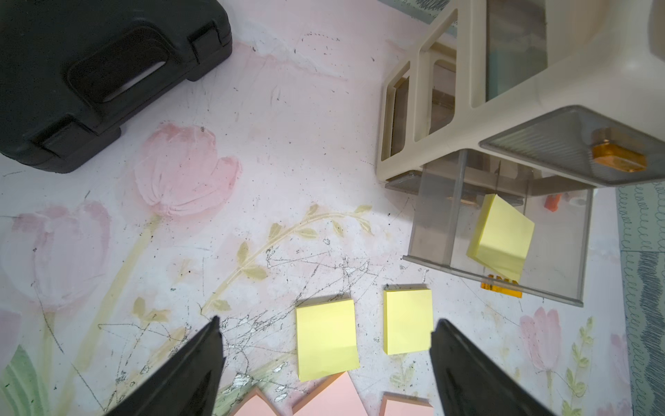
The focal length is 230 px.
does the spot at pixel <129, 401> sit further than 3 cm away from the lens
Yes or no?
Answer:
yes
Tell me whether the spot at pixel <123, 98> is closer to the camera than the spot at pixel <593, 20>. Yes or no?
Answer:
no
Of the spot at pixel <593, 334> and the spot at pixel <396, 80>, which lies nearer to the camera?
Answer:
the spot at pixel <396, 80>
What distance separates the spot at pixel <123, 98> from the spot at pixel <593, 334>?
Answer:
around 82.3 cm
Is the spot at pixel <352, 180> nearer the camera than the spot at pixel <595, 383>, or is it the reverse?
Answer:
the spot at pixel <352, 180>
